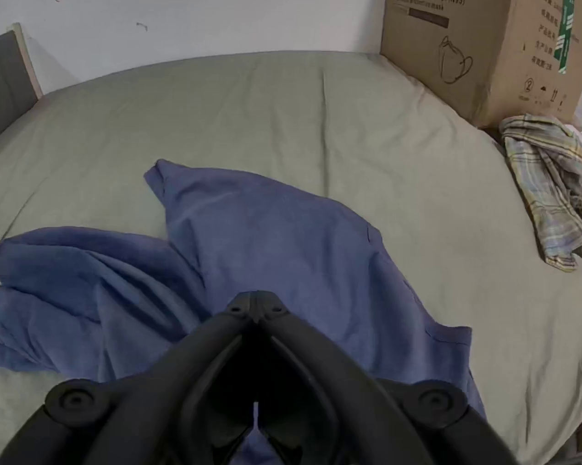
> how far away is pixel (x=435, y=48) from the camera in this shot
[1] 22.9 centimetres
[2] 53.8 centimetres
[3] 35.1 centimetres
2
> Tell me how far into the scene pixel (x=412, y=335) sits, measured from the camera.
[1] 12.6 centimetres
[2] 18.9 centimetres
2
> Report the depth value at pixel (x=72, y=323).
[1] 18.5 centimetres
[2] 9.8 centimetres
1
> Which of pixel (x=213, y=20) and pixel (x=215, y=116) is at the front, depth-wise?
[1] pixel (x=215, y=116)
[2] pixel (x=213, y=20)
1
> Straight-line distance, pixel (x=79, y=297) to pixel (x=72, y=323)?
[1] 1.7 centimetres
[2] 4.8 centimetres
[3] 8.1 centimetres
[4] 2.9 centimetres
4
